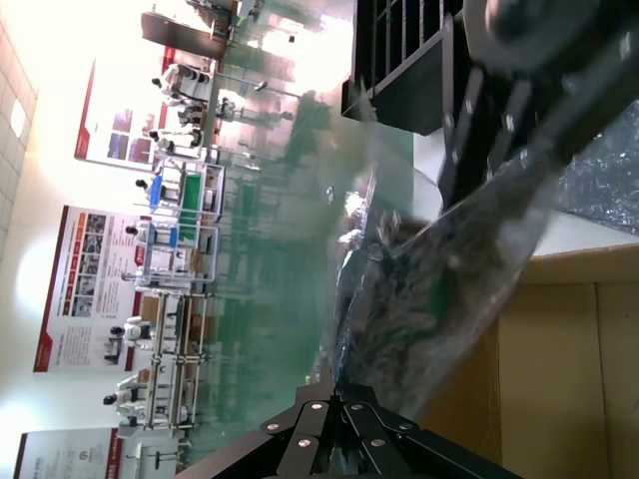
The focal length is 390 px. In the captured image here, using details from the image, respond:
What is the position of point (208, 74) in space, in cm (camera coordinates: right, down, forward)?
(-119.7, -179.9, 429.2)

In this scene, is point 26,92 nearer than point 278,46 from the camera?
No

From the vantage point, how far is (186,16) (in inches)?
251.99

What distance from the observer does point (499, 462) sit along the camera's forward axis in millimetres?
463

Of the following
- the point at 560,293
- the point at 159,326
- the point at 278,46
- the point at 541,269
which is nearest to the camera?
the point at 541,269

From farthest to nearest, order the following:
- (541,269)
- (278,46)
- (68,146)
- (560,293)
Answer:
1. (68,146)
2. (278,46)
3. (560,293)
4. (541,269)

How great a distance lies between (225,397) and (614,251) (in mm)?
5426

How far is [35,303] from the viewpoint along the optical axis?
6.072 meters

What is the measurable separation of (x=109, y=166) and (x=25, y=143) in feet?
4.005

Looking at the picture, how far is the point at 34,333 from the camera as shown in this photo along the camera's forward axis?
19.794ft

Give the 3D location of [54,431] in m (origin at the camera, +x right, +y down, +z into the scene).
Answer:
(-4.018, 2.969, 5.930)

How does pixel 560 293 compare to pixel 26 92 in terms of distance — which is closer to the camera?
pixel 560 293

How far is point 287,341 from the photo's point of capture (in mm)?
3427

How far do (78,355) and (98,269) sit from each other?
1.395m

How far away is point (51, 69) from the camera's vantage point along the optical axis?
6.321 m

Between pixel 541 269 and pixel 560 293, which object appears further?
pixel 560 293

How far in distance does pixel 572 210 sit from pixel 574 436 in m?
0.236

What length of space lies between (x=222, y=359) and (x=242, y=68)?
14.473ft

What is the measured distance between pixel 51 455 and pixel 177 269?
333.0 centimetres

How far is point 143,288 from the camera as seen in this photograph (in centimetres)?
600.5

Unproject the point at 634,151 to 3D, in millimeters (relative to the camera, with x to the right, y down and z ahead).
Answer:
(306, -83, 373)

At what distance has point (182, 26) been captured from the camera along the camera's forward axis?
6.427 m

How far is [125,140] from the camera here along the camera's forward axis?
6.671 meters
